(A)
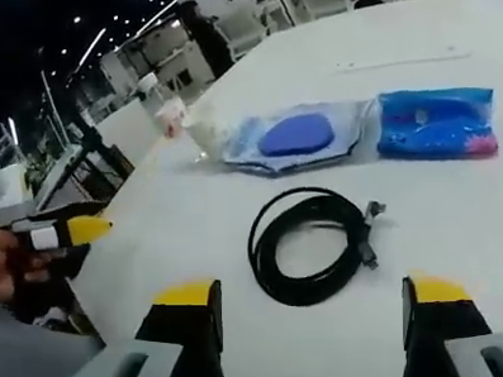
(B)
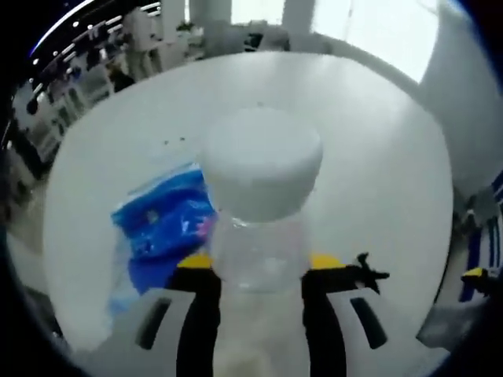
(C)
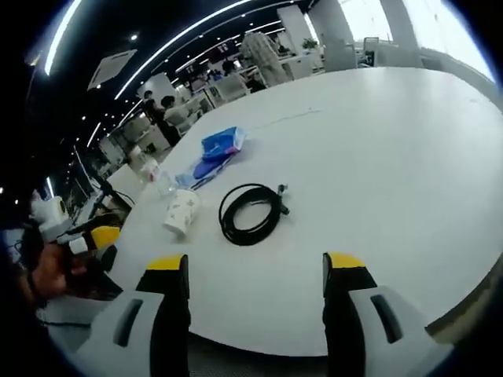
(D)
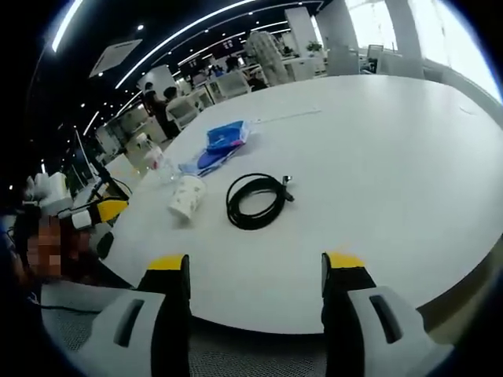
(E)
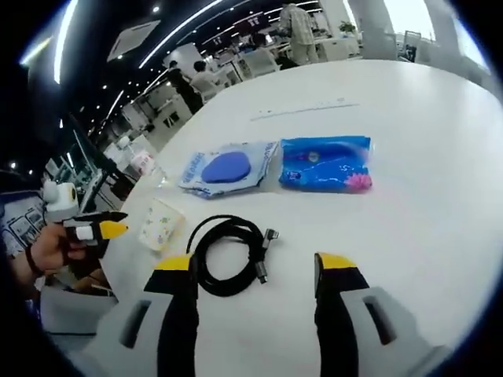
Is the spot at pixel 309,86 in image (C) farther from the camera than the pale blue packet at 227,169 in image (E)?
yes
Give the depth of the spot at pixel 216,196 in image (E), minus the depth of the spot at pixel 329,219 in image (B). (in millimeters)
59
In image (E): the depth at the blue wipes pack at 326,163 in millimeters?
211
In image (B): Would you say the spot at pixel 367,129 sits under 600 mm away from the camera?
yes
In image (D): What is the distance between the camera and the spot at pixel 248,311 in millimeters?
167
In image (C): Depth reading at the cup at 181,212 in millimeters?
294
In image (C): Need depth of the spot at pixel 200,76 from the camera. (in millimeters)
2842
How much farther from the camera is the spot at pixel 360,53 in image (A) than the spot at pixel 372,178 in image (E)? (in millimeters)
286
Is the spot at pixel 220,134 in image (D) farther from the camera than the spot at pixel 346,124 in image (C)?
yes
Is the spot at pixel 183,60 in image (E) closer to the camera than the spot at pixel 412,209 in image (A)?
no
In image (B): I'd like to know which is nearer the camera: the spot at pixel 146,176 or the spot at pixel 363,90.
spot at pixel 146,176
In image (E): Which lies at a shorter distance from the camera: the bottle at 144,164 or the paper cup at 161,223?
paper cup
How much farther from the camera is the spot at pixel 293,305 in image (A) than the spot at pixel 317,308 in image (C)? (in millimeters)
64
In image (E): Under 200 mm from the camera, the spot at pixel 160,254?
no
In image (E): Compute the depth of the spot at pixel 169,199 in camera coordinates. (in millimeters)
350
